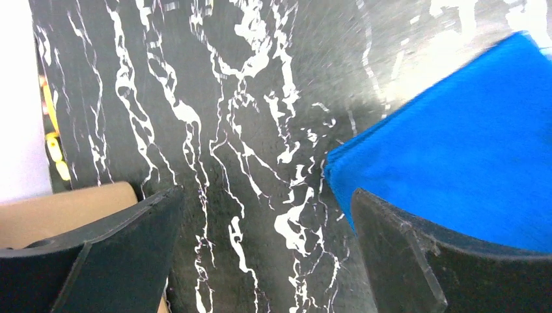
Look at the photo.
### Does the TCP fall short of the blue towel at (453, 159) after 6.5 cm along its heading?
No

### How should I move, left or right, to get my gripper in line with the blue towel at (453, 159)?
Right

